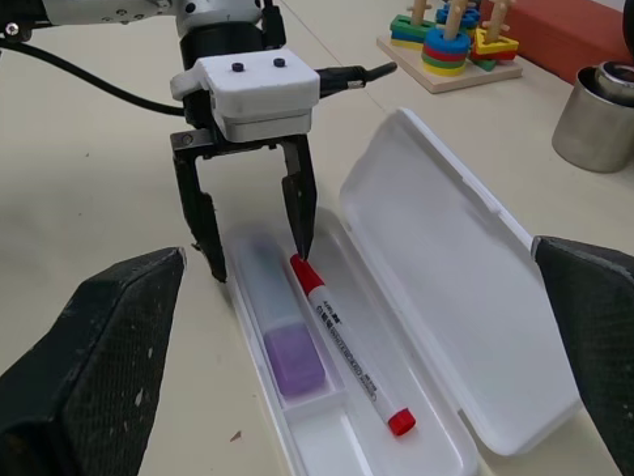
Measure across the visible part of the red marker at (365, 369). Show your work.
Physical size ≈ 12.8 cm
Endpoints: (290, 258), (407, 432)
Size in pixels = √((407 − 290)² + (432 − 258)²) = 210 px
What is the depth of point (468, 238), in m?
0.279
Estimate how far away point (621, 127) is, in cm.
42.8
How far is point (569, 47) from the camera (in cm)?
58.6
